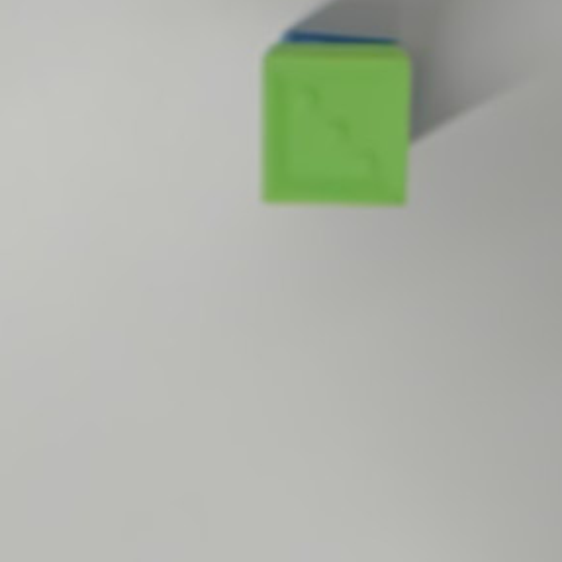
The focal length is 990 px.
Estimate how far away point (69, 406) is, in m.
0.51
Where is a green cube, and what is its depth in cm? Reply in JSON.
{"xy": [337, 96], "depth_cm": 35.6}
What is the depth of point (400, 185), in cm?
36.4
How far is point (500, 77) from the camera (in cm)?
45.7
